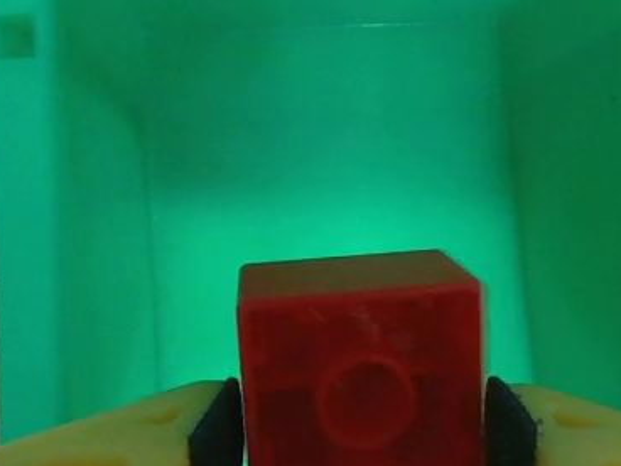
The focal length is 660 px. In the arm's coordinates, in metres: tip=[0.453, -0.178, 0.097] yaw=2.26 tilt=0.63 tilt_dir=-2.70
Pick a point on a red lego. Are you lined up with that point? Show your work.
Red lego: at (360, 345)
Where the gripper would land if lowered straight down: (364, 416)
Gap right in the picture ≈ -0.002 m
Gap up in the picture ≈ 0.011 m
Picture right, in the arm's axes = (cos(yaw), sin(yaw)) = (cos(2.26), sin(2.26)) = (-0.636, 0.772)
Picture up, in the arm's axes = (-sin(yaw), cos(yaw)) = (-0.772, -0.636)
Move = gap right × picture right + gap up × picture up = -0.002 × (-0.636, 0.772) + 0.011 × (-0.772, -0.636) = (-0.007, -0.009) m
Target = tip + move = (0.453, -0.178) + (-0.007, -0.009) = (0.446, -0.187) m
Length of the move = √((-0.007)² + (-0.009)²) = 0.011 m
Lined up (within 0.02 m)? 0.011 < 0.02, so yes
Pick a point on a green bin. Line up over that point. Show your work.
Green bin: at (86, 193)
Where the gripper would land if lowered straight down: (364, 416)
Gap right in the picture ≈ -0.044 m
Gap up in the picture ≈ 0.034 m
Picture right, in the arm's axes = (cos(yaw), sin(yaw)) = (cos(2.26), sin(2.26)) = (-0.636, 0.772)
Picture up, in the arm's axes = (-sin(yaw), cos(yaw)) = (-0.772, -0.636)
Move = gap right × picture right + gap up × picture up = -0.044 × (-0.636, 0.772) + 0.034 × (-0.772, -0.636) = (0.002, -0.056) m
Target = tip + move = (0.453, -0.178) + (0.002, -0.056) = (0.455, -0.234) m
Length of the move = √(0.002² + (-0.056)²) = 0.056 m
Lined up before moving (within 0.02 m)? 0.056 ≥ 0.02, so no
